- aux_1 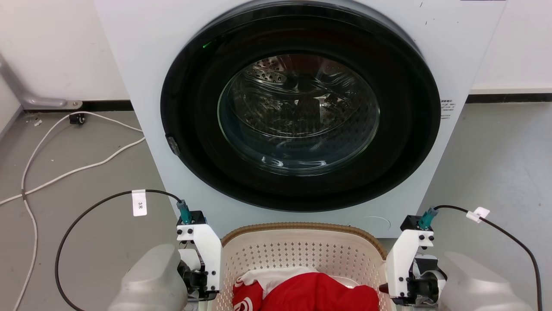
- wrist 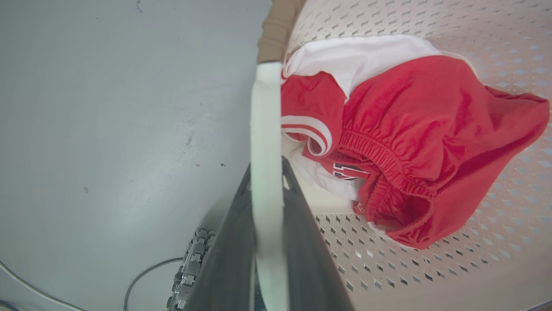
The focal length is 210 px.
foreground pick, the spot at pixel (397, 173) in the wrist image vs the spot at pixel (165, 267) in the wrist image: The spot at pixel (397, 173) in the wrist image.
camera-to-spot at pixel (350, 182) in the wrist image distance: 246 mm.
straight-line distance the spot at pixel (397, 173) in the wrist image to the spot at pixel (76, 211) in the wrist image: 592 mm.
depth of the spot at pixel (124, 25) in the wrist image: 380 mm.
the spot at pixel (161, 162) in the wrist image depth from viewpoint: 434 mm.
